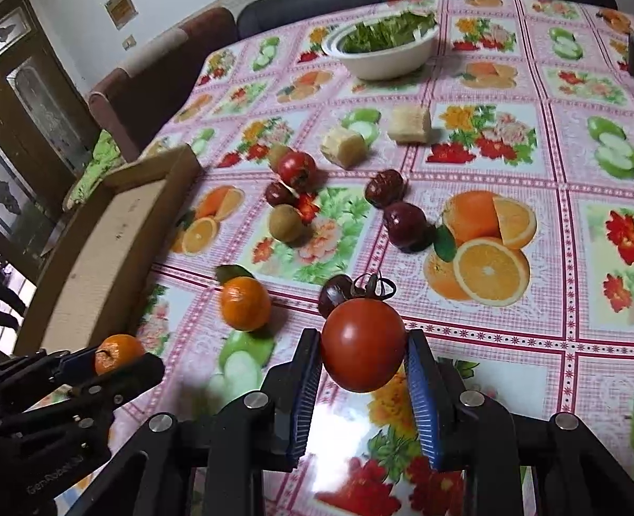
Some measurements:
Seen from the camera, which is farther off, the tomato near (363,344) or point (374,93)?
point (374,93)
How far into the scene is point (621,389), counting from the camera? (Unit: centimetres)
9.7 cm
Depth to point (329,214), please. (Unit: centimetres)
24.4 cm
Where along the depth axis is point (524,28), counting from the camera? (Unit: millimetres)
306 mm
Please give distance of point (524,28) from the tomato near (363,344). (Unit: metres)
0.494 m
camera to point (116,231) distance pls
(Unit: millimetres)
358 mm
